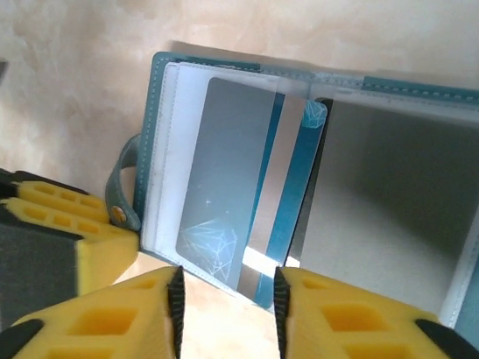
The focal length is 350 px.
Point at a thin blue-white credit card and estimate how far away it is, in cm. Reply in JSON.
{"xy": [257, 140], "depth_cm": 13.8}
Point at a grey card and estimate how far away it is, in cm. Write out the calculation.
Location: (216, 217)
Opposite edges: (206, 271), (243, 85)
Apparent size = √((243 - 206)² + (271 - 85)²) = 190 px
True size ≈ 8.6 cm
Depth = focal length × true size / apparent size = 350 × 8.6 / 190 = 15.8 cm
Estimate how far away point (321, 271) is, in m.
0.125
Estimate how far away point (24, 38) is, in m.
0.260
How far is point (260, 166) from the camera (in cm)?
13.8
